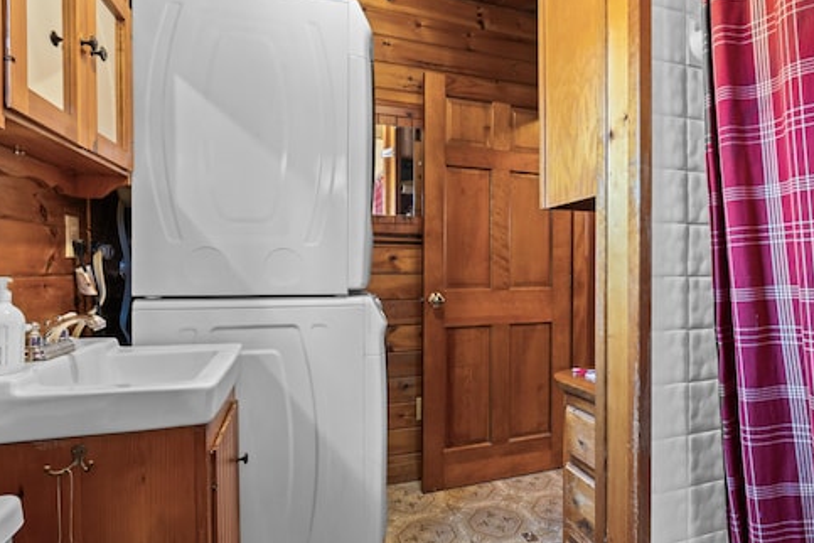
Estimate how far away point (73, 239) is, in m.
1.426
